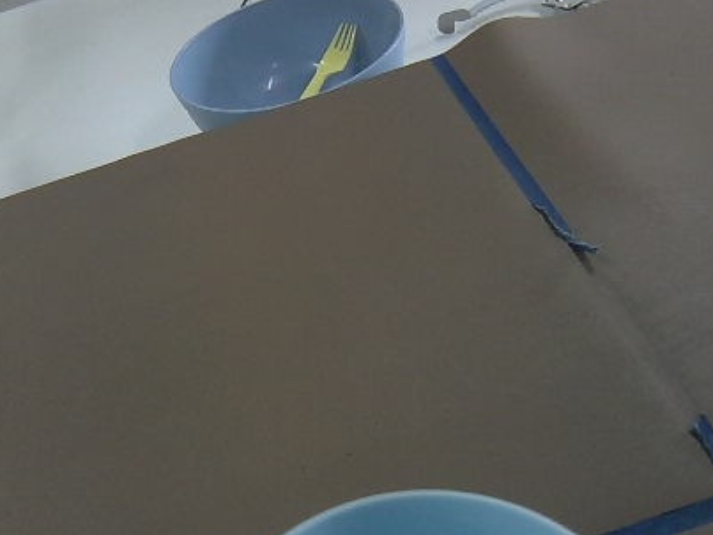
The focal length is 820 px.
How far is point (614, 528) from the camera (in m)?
0.319
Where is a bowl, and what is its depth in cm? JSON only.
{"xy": [250, 62], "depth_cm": 72.3}
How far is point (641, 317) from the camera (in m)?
0.388
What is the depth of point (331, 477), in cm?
36.4
